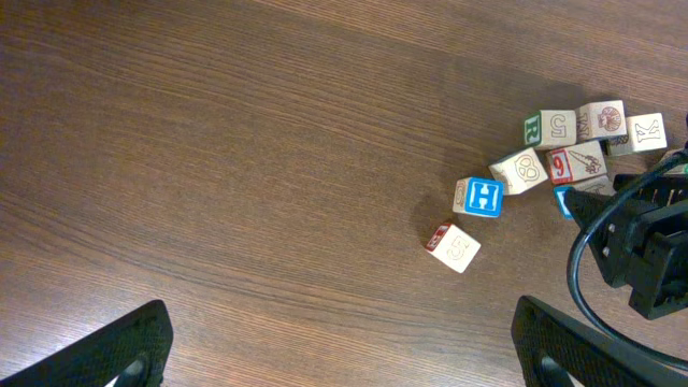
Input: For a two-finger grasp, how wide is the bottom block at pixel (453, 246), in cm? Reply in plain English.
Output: I'd estimate 3.7 centimeters.
